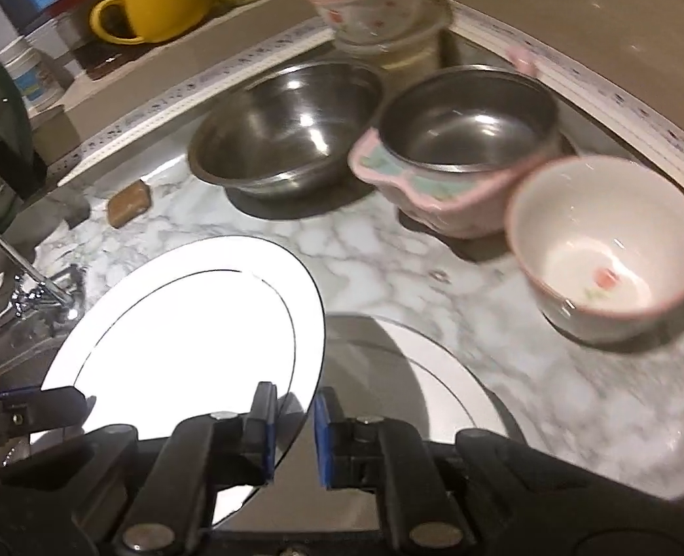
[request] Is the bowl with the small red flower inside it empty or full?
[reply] It is empty.
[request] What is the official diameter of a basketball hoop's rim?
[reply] A basketball hoop's rim is 18 inches (about 46 cm) in diameter.
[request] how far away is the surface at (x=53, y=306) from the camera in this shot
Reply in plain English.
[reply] Around 42.7 cm.
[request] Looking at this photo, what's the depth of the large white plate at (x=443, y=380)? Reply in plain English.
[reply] The camera is 22.9 cm from the large white plate at (x=443, y=380).
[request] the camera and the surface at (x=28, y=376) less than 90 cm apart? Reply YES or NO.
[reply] YES
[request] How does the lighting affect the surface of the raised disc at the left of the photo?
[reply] It is lit so brightly that much of its surface looks overexposed.
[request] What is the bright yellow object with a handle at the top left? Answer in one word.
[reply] Mug
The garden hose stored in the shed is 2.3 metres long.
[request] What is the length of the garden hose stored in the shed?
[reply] The garden hose is 2.3 metres long.
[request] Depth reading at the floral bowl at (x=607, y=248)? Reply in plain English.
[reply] Its depth is about 27.4 cm.
